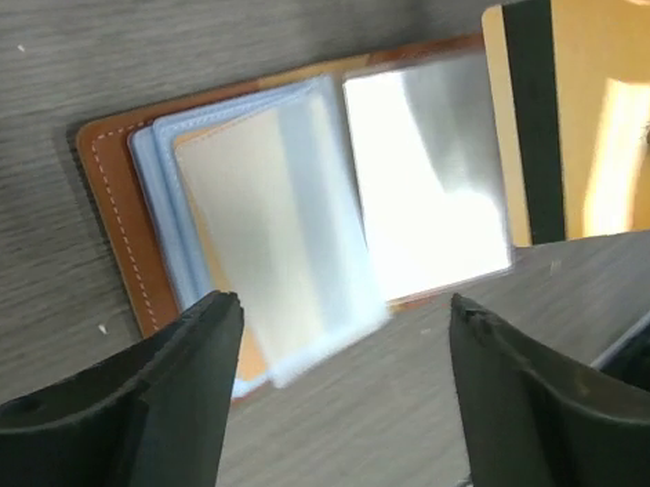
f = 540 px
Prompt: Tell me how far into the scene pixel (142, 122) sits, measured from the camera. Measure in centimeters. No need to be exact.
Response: Approximately 15 cm.

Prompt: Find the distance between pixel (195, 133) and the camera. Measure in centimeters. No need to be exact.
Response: Estimated at 16 cm.

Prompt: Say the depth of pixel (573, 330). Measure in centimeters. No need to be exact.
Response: I'd say 34 cm.

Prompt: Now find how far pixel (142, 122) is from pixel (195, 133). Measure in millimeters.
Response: Straight line: 14 mm.

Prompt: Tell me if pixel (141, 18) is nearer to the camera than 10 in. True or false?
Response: True.

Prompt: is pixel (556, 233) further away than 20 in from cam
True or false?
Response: False.

